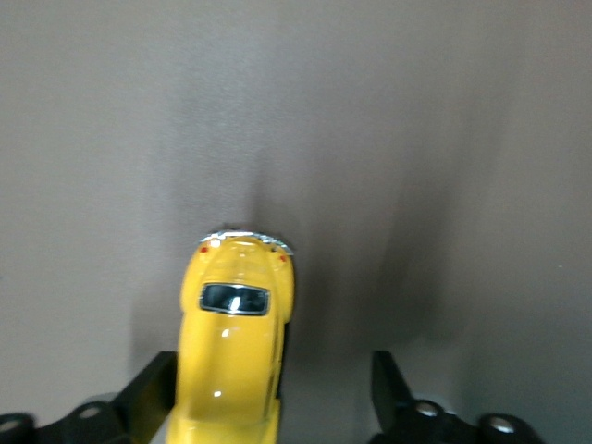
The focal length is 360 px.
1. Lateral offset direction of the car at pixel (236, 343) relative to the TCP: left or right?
left
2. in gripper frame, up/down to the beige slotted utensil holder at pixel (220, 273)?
I can't find the beige slotted utensil holder in this picture.
